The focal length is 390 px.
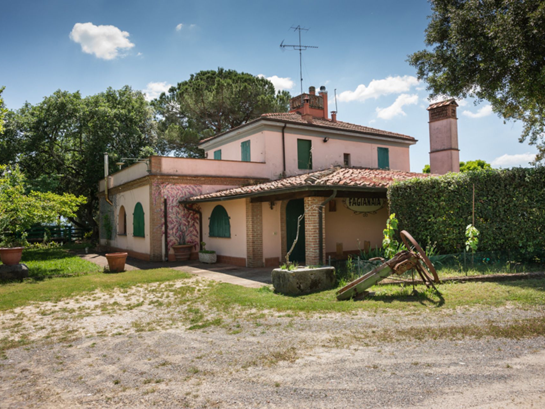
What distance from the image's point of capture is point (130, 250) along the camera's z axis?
17983mm

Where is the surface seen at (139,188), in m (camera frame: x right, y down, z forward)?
(-5.60, -0.66, 16.63)

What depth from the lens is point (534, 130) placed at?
2542 centimetres

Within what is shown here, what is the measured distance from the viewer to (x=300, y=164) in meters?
17.4

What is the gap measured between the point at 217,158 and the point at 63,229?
47.2ft

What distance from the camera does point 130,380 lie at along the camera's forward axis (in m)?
3.96

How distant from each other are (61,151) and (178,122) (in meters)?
8.25

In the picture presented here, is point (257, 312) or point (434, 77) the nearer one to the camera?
point (257, 312)

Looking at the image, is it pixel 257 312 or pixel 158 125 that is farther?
pixel 158 125

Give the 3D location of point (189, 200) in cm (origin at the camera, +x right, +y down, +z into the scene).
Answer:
(-315, -15, 1492)

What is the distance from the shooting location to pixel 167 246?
15165mm

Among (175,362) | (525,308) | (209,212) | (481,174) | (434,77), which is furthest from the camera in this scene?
(209,212)

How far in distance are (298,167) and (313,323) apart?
39.6 feet

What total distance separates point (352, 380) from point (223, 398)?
1.23 m

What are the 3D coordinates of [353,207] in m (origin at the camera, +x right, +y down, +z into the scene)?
(2.93, 0.10, 14.09)

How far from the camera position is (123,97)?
87.3ft

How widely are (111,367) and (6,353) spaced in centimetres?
171

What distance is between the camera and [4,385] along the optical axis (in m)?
3.98

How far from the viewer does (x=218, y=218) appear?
15.0 meters

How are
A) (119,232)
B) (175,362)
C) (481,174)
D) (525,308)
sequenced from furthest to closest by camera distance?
(119,232), (481,174), (525,308), (175,362)

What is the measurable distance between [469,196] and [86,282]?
33.5 feet

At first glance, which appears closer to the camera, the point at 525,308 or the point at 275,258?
the point at 525,308

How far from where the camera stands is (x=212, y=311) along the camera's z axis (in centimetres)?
686
